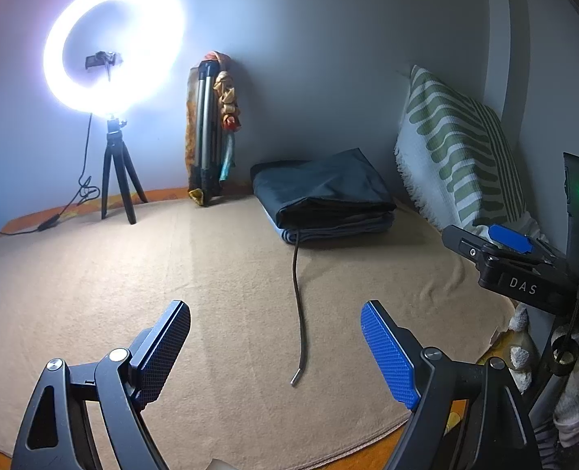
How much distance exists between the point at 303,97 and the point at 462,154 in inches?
15.59

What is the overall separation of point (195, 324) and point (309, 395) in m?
0.140

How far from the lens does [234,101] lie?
0.401m

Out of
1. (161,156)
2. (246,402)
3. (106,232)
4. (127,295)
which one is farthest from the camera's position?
(161,156)

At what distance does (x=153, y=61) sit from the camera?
0.341m

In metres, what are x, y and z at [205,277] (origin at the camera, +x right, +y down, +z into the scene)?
(-0.107, 0.055, 0.304)

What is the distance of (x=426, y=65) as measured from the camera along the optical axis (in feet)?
1.665

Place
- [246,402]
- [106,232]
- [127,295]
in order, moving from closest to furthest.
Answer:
[246,402] → [127,295] → [106,232]

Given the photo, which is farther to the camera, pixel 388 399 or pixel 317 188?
pixel 317 188

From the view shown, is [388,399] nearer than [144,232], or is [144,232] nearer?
[388,399]

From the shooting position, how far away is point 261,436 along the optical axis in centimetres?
15.8

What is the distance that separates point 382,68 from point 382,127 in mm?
164

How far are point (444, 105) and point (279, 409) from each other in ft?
2.258

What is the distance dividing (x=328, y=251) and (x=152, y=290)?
0.847ft

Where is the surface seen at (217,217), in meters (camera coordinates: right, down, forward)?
(-0.125, -0.031, 0.421)

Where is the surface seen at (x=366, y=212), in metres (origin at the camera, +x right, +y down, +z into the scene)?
(0.130, -0.039, 0.406)

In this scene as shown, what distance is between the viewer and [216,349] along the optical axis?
0.736 ft

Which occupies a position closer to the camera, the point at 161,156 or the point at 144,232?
the point at 144,232

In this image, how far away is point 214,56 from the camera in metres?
0.354

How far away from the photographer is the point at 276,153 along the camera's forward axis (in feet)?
1.822

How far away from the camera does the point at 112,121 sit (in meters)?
0.303

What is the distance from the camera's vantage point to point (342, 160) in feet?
1.579

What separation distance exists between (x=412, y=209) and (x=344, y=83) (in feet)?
1.193
